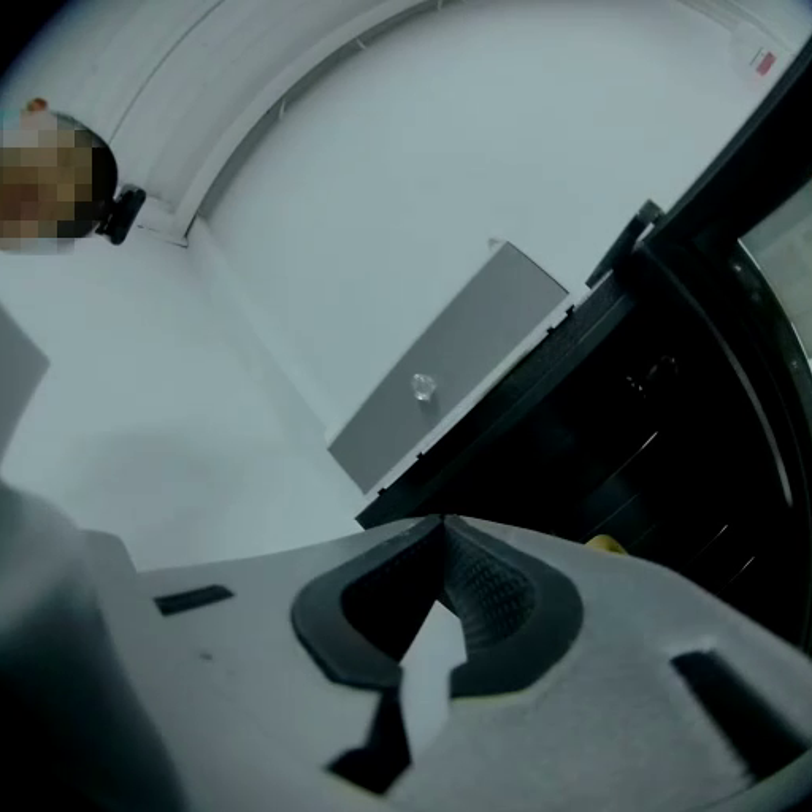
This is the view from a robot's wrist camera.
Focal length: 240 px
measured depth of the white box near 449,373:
17.8 cm
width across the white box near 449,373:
6.6 cm
